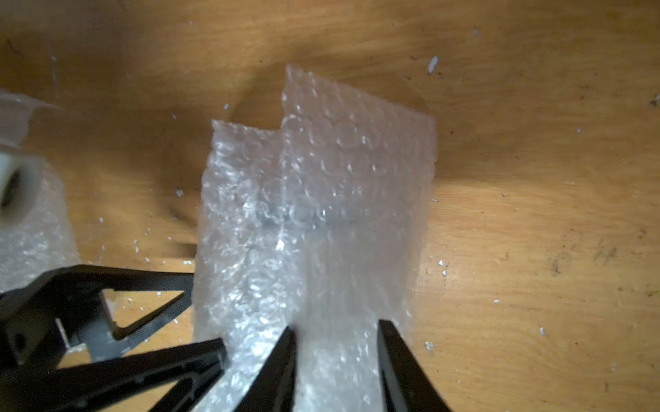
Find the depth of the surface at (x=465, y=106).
Approx. 134 mm

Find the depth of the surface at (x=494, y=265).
Approx. 152 mm

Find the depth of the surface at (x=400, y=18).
Approx. 130 mm

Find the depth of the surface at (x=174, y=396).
Approx. 98 mm

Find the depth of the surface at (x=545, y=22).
Approx. 117 mm

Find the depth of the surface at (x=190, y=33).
Approx. 157 mm

